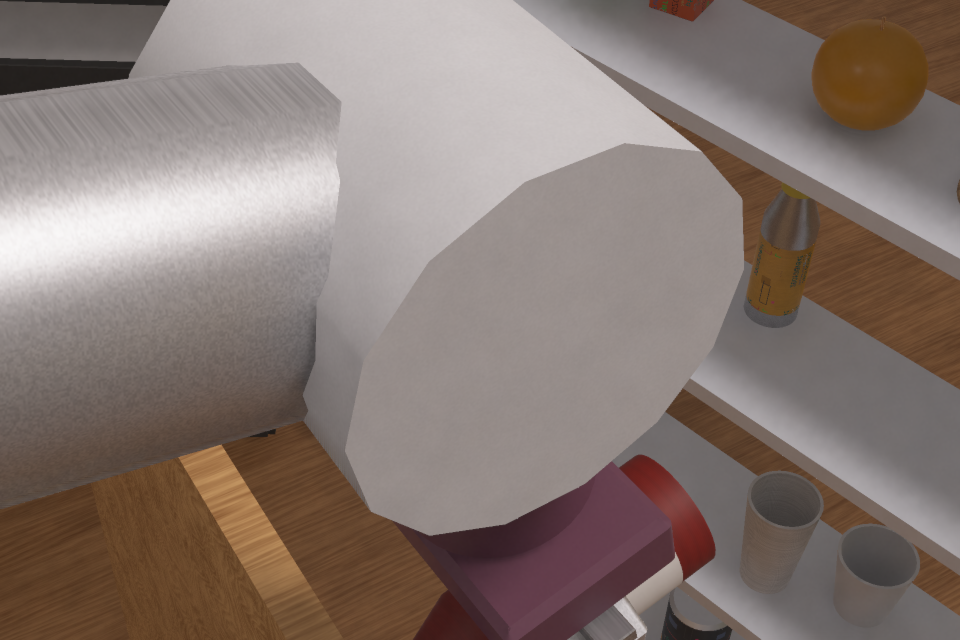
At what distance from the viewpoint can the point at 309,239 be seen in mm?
272

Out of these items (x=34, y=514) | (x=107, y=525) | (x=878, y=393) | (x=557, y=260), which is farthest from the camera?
(x=34, y=514)

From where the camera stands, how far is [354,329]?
26.7 centimetres

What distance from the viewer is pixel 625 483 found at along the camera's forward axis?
41.0 cm

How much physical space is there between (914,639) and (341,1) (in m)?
1.159

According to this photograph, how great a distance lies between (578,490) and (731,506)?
3.476ft

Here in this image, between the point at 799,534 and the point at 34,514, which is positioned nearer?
the point at 799,534

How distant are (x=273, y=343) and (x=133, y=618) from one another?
2.595 feet

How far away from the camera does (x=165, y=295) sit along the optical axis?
25.5cm

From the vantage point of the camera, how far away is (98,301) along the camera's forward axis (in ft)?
0.816

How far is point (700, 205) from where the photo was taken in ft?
0.968

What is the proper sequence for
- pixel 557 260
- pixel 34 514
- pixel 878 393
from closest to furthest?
pixel 557 260 → pixel 878 393 → pixel 34 514

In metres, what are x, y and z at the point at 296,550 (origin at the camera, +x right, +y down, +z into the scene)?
(-0.224, 0.281, 1.696)

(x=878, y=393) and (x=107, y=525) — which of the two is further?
(x=878, y=393)

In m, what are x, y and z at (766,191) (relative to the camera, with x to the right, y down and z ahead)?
(0.464, -0.208, 2.249)

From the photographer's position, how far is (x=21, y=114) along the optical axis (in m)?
0.261

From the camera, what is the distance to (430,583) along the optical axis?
5.469 ft

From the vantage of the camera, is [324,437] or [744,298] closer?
[324,437]

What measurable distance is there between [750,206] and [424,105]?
1.996 metres

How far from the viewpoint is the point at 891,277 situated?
6.899ft

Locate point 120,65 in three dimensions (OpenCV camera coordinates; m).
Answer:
(-0.331, -0.235, 1.281)

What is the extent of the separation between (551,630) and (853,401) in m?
0.841

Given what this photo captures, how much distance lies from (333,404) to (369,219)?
3.8 centimetres
